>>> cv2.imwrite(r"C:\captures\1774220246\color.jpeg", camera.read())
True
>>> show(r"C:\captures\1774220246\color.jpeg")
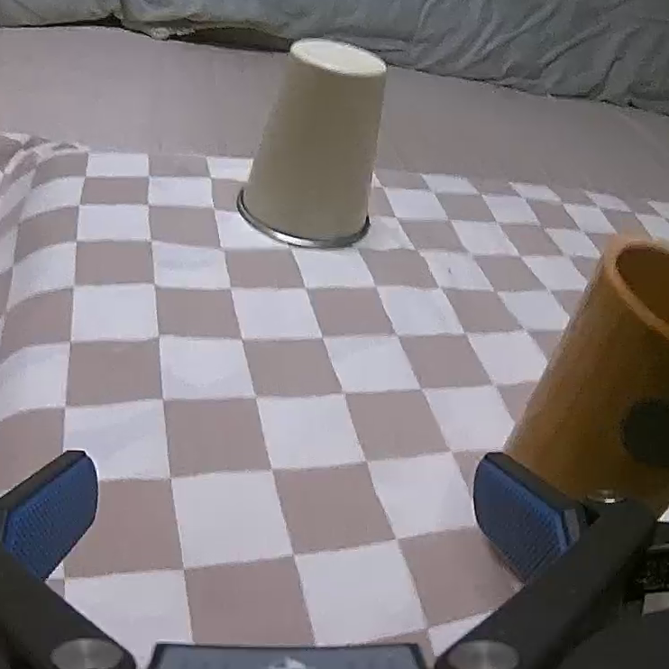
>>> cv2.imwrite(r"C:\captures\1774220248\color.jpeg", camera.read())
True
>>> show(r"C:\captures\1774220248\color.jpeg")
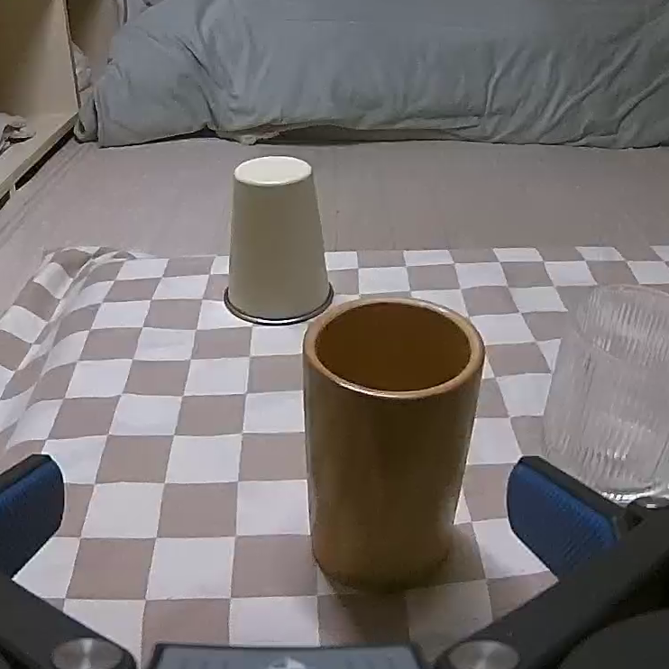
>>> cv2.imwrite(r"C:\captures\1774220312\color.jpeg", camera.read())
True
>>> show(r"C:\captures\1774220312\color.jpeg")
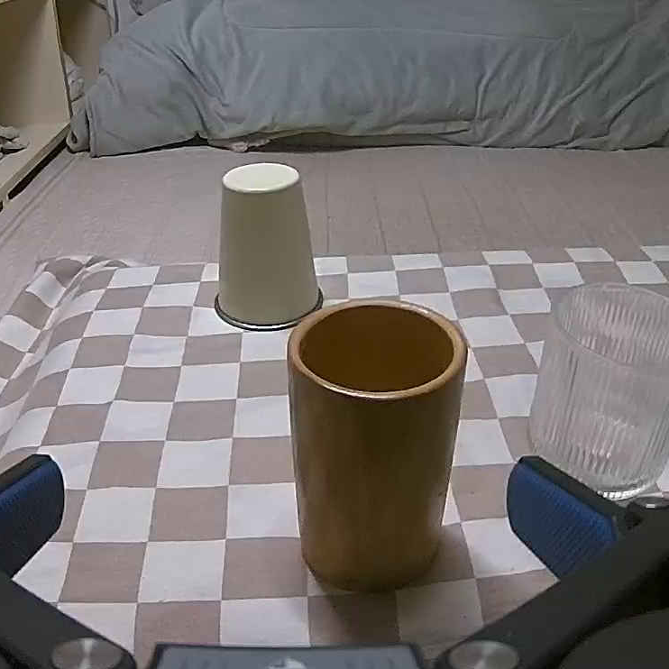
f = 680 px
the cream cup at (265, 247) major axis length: 12.1 cm.
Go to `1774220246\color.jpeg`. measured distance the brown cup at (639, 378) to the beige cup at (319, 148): 23.6 cm.
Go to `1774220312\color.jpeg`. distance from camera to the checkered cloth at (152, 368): 45.4 cm.
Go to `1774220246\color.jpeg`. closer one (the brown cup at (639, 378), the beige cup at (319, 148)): The brown cup.
